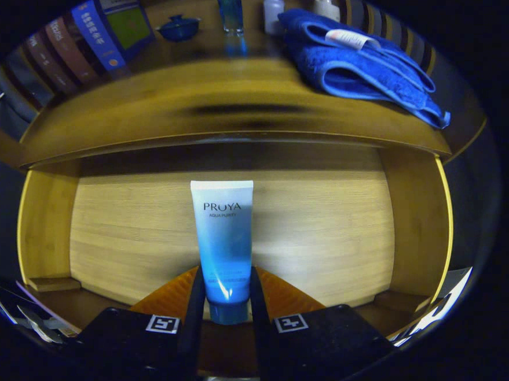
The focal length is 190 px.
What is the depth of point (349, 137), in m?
0.119
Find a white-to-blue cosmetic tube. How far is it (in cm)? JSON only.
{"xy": [223, 238], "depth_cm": 11.0}
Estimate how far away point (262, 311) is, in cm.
7.9
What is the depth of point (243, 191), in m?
0.108
